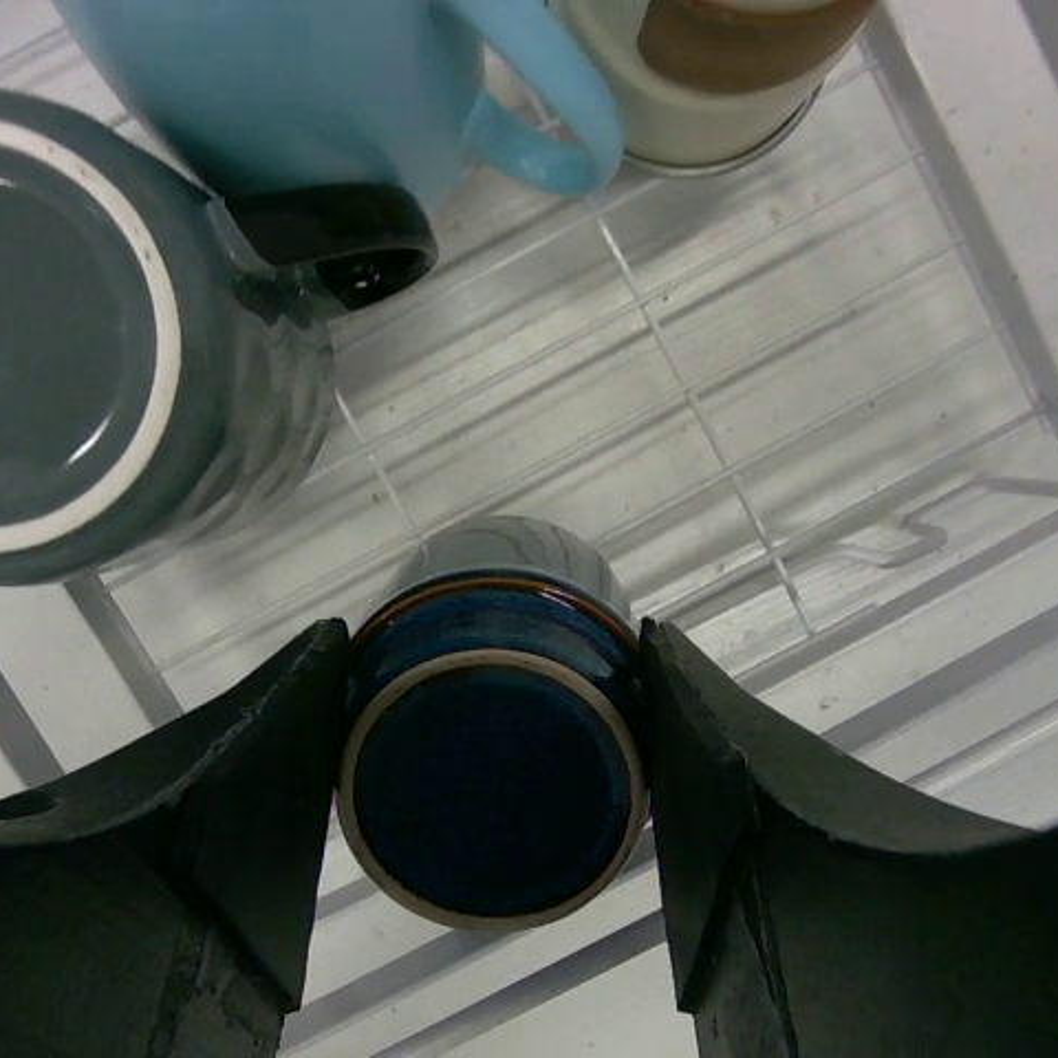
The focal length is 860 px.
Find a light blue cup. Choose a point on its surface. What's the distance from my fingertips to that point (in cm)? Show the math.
Where the fingertips would meet: at (490, 678), depth: about 14.8 cm
Light blue cup: at (272, 93), depth: about 14.1 cm
Ahead = object depth - fingertip depth = 14.1 - 14.8 = -0.7 cm
Right of the fingertips: about -3.6 cm
Down from the fingertips: about -9.7 cm
Distance = sqrt(ahead^2 + right^2 + down^2) = sqrt((-0.7)^2 + (-3.6)^2 + (-9.7)^2) = 10.4 cm
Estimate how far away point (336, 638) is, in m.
0.138
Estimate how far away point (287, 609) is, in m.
0.280
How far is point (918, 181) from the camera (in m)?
0.275
